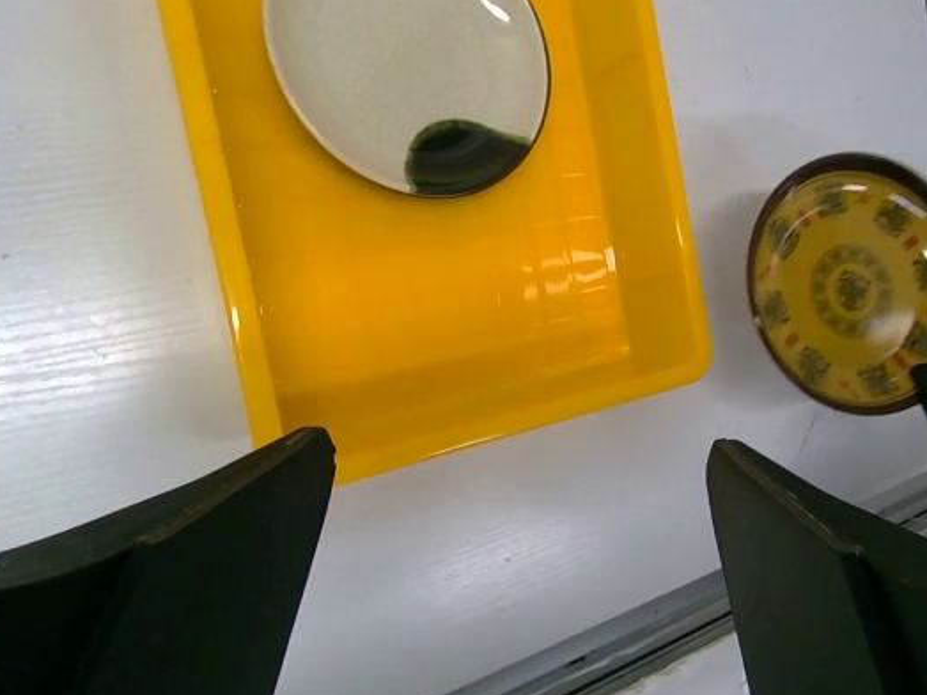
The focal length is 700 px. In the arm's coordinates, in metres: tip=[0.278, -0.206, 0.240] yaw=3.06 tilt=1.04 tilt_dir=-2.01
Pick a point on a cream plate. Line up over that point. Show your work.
Cream plate: at (408, 52)
Where the gripper would land: (302, 424)
Offset right in the image ~ 0.044 m
Offset up in the image ~ 0.193 m
Image right, in the arm's axes = (cos(yaw), sin(yaw)) = (cos(3.06), sin(3.06)) = (-0.997, 0.082)
Image up, in the arm's axes = (-sin(yaw), cos(yaw)) = (-0.082, -0.997)
Move = offset right * image right + offset up * image up = 0.044 * (-0.997, 0.082) + 0.193 * (-0.082, -0.997) = (-0.060, -0.189) m
New position = tip + move = (0.278, -0.206) + (-0.060, -0.189) = (0.218, -0.395) m
Distance to move = sqrt((-0.060)**2 + (-0.189)**2) = 0.198 m
Lined up before moving (within 0.02 m)? 0.198 >= 0.02, so no
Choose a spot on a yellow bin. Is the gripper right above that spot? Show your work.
Yellow bin: at (415, 327)
Where the gripper would land: (302, 424)
Offset right in the image ~ 0.057 m
Offset up in the image ~ 0.052 m
Image right, in the arm's axes = (cos(yaw), sin(yaw)) = (cos(3.06), sin(3.06)) = (-0.997, 0.082)
Image up, in the arm's axes = (-sin(yaw), cos(yaw)) = (-0.082, -0.997)
Move = offset right * image right + offset up * image up = 0.057 * (-0.997, 0.082) + 0.052 * (-0.082, -0.997) = (-0.061, -0.047) m
New position = tip + move = (0.278, -0.206) + (-0.061, -0.047) = (0.217, -0.253) m
Distance to move = sqrt((-0.061)**2 + (-0.047)**2) = 0.077 m
Lined up (within 0.02 m)? 0.077 >= 0.02, so no
